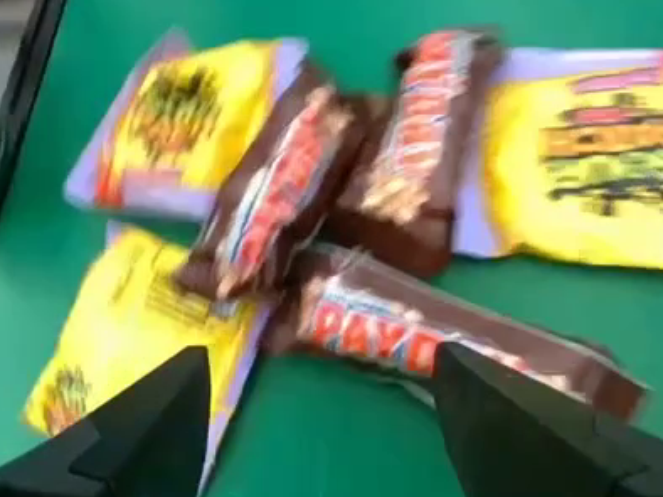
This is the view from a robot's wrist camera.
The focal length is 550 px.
In the camera's image, would moving the dark brown candy bar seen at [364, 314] straight to the left head it toward the yellow Sour Patch packet seen at [618, 145]? -> No.
Which way, left or right, would I slide the gripper in a photo edit to move it away from the yellow Sour Patch packet seen at [618, 145]? -> Left.
